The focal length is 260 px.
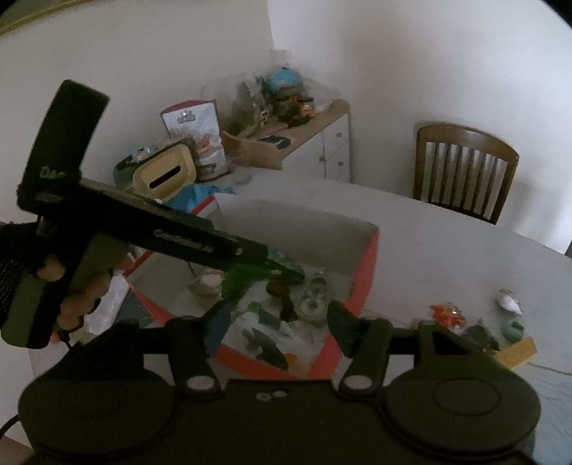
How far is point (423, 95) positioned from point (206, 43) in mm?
848

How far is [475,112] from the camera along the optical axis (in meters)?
0.739

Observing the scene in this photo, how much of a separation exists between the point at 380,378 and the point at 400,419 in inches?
0.68

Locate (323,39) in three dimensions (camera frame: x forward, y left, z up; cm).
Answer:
(87.9, -18.5, 87.1)

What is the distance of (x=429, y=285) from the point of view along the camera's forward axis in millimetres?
351

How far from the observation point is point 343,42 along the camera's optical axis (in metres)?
0.849

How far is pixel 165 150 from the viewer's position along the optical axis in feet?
1.841

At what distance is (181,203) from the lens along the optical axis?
576 mm

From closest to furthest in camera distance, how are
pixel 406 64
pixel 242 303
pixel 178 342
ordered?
pixel 178 342 → pixel 242 303 → pixel 406 64

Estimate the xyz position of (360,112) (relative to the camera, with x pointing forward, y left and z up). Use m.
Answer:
(1.033, -0.355, 0.577)

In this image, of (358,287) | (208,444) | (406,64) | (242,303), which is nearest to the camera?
(208,444)

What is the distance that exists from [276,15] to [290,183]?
3.046 ft

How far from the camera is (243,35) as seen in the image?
83.2 cm

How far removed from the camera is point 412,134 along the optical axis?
967 mm

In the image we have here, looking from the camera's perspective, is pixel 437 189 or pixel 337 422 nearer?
pixel 337 422

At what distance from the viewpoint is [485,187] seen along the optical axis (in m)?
0.843

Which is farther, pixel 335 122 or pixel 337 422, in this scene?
pixel 335 122

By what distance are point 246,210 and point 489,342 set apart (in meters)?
0.403

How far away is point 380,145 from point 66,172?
47.32 inches

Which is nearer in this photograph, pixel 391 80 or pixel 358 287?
pixel 358 287

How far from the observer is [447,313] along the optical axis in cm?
29.7

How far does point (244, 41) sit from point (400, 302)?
1.088 m

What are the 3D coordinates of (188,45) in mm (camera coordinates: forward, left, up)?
(663, 306, 659)
